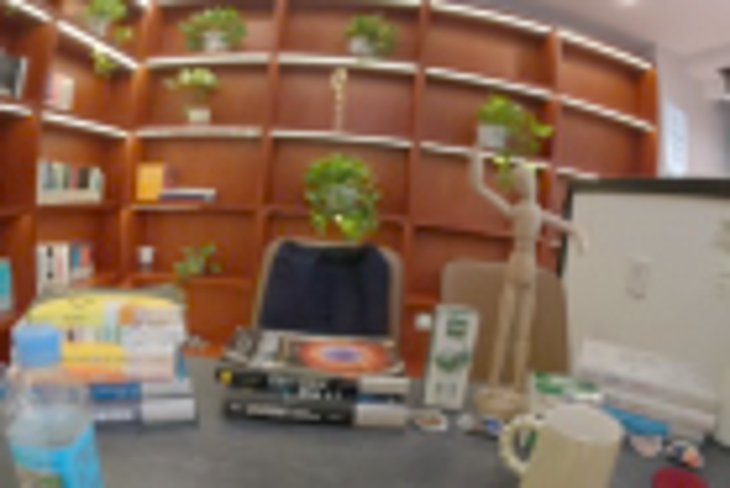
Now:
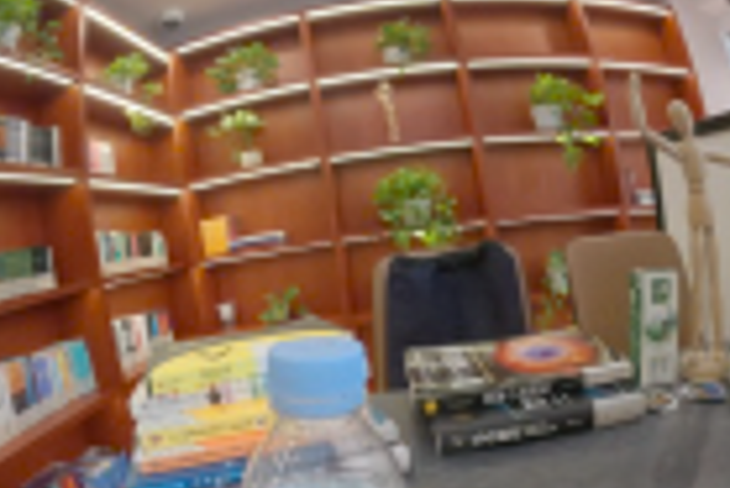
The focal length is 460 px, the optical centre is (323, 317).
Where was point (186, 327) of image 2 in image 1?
[106, 263]
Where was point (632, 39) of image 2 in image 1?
[604, 83]
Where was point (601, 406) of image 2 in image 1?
[363, 410]
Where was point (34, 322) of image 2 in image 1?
out of view
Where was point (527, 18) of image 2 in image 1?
[502, 40]
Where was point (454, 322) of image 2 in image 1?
[323, 311]
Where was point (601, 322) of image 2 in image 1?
hidden
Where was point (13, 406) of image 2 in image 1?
out of view
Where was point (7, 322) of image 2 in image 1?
out of view
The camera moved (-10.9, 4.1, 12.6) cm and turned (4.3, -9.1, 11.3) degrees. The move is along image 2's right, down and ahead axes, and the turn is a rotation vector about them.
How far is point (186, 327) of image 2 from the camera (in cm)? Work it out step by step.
In image 1: (106, 263)
Lens distortion: too large to triangulate
Depth by eye ≈ 267.8 cm
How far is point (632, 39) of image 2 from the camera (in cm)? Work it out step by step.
In image 1: (604, 83)
Lens distortion: too large to triangulate
Depth by eye ≈ 190.7 cm
